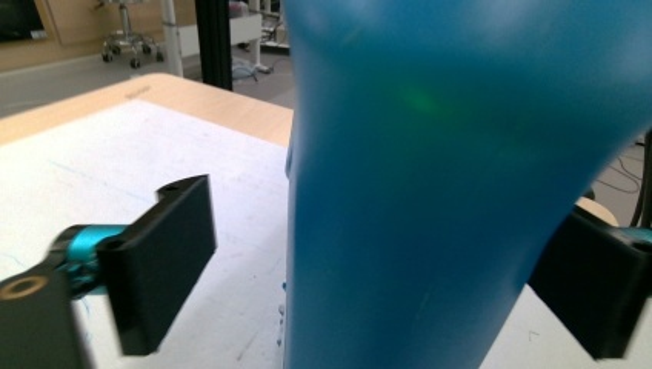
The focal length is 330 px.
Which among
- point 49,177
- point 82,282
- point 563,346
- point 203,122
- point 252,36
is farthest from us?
point 252,36

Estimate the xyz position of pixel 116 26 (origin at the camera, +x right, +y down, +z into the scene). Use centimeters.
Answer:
(-144.7, -108.7, 227.9)

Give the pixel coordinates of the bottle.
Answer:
[452,176]

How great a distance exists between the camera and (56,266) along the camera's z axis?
0.064 meters

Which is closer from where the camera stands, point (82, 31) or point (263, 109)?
point (263, 109)

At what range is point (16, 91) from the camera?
1.747 meters

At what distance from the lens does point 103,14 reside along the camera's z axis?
7.188ft

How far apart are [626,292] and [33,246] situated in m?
0.259

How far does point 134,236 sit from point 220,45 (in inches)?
46.72

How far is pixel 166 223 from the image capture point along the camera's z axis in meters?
0.077

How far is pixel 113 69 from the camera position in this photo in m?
2.130

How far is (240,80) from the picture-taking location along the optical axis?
2.181 metres

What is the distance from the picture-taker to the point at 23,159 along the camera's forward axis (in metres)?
0.254

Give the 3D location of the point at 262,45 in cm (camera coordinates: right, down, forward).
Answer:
(-53.3, -115.9, 277.1)

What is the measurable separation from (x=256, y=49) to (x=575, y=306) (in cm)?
250.7

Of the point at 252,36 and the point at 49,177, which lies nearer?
the point at 49,177

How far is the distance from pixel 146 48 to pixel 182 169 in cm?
256.2

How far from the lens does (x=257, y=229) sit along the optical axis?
22.4 cm
